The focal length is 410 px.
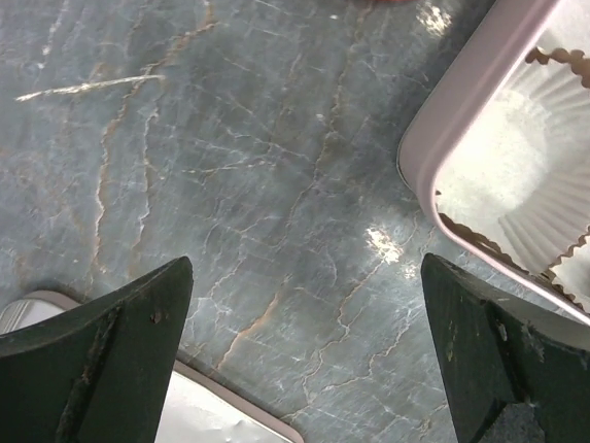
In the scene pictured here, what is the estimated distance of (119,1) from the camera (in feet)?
0.54

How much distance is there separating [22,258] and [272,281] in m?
0.13

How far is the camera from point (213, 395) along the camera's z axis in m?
0.23

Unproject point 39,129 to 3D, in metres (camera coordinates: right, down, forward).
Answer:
(-0.115, -0.042, 0.185)

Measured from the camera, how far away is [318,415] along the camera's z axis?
0.765ft

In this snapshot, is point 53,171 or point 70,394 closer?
point 70,394

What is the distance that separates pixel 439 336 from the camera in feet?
0.42

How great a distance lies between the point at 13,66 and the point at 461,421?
218 millimetres

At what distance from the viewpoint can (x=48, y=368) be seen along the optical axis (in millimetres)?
70

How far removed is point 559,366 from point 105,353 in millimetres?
89

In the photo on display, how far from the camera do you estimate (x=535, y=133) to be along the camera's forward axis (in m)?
0.16

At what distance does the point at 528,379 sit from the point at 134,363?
90mm

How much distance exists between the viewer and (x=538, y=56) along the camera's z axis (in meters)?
0.14

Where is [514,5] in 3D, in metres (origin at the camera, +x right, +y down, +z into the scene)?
(0.069, -0.068, 0.122)

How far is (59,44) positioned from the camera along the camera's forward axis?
0.17m

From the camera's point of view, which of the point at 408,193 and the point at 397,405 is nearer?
the point at 408,193

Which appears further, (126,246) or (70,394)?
(126,246)

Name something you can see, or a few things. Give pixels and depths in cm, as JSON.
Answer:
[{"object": "tin", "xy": [490, 84], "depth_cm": 11.1}]
